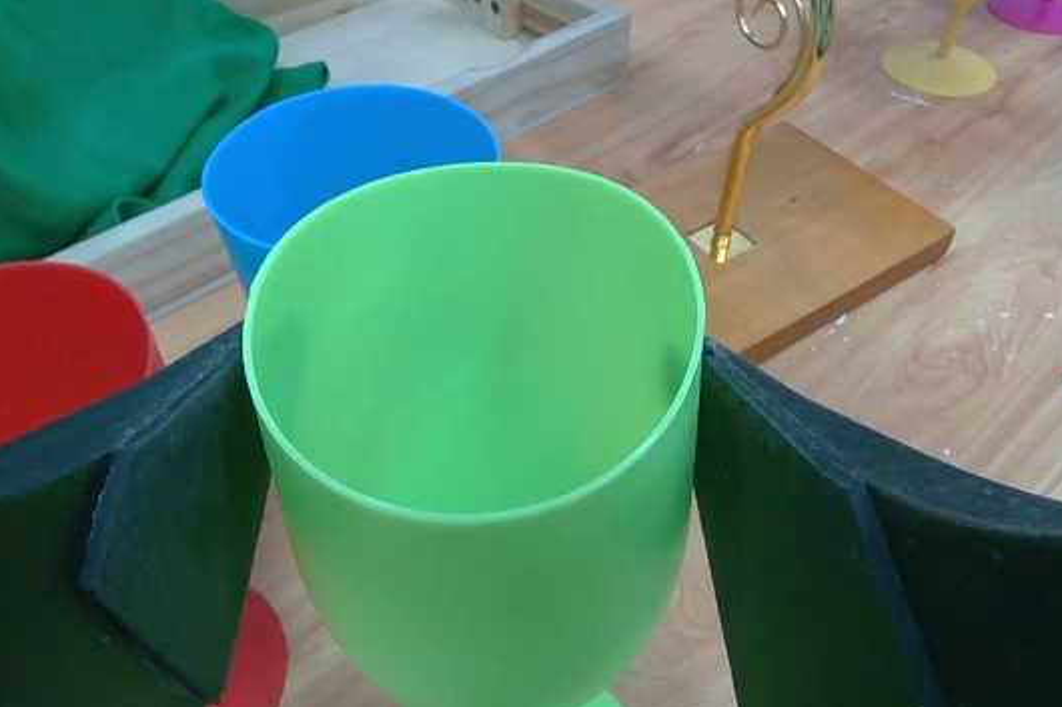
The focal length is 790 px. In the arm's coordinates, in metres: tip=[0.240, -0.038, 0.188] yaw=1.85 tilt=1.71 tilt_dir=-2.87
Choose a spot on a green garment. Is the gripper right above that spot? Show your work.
Green garment: at (45, 79)
Going straight down, the gripper lands at: (498, 484)
Gap right in the picture ≈ -0.228 m
Gap up in the picture ≈ 0.236 m
Picture right, in the arm's axes = (cos(yaw), sin(yaw)) = (cos(1.85), sin(1.85)) = (-0.276, 0.961)
Picture up, in the arm's axes = (-sin(yaw), cos(yaw)) = (-0.961, -0.276)
Move = gap right × picture right + gap up × picture up = -0.228 × (-0.276, 0.961) + 0.236 × (-0.961, -0.276) = (-0.164, -0.284) m
Target = tip + move = (0.240, -0.038) + (-0.164, -0.284) = (0.076, -0.322) m
Distance to move = √((-0.164)² + (-0.284)²) = 0.328 m
Lined up (within 0.02 m)? 0.328 ≥ 0.02, so no
